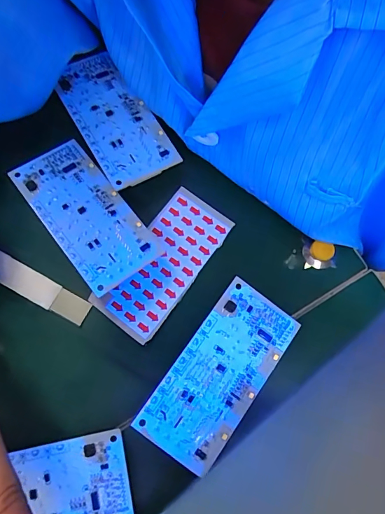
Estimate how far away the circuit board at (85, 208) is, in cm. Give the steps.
Endpoints: (43, 154), (132, 275)
Physical size ≈ 10.6 cm
Size in pixels = √((132 − 43)² + (275 − 154)²) = 150 px
Focal length ≈ 390 px
Depth = focal length × physical size ÷ size in pixels = 390 × 10.6 ÷ 150 = 27.6 cm
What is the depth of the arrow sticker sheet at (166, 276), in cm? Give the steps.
Endpoints: (207, 204), (116, 325)
Physical size ≈ 11.0 cm
Size in pixels = √((207 − 116)² + (325 − 204)²) = 151 px
Depth = focal length × physical size ÷ size in pixels = 390 × 11.0 ÷ 151 = 28.4 cm
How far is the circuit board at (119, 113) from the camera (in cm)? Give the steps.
Endpoints: (77, 61), (150, 178)
Physical size ≈ 10.3 cm
Size in pixels = √((150 − 77)² + (178 − 61)²) = 138 px
Depth = focal length × physical size ÷ size in pixels = 390 × 10.3 ÷ 138 = 29.1 cm
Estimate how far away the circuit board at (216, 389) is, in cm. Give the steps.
Endpoints: (273, 303), (166, 453)
Physical size ≈ 11.9 cm
Size in pixels = √((273 − 166)² + (453 − 303)²) = 184 px
Depth = focal length × physical size ÷ size in pixels = 390 × 11.9 ÷ 184 = 25.2 cm
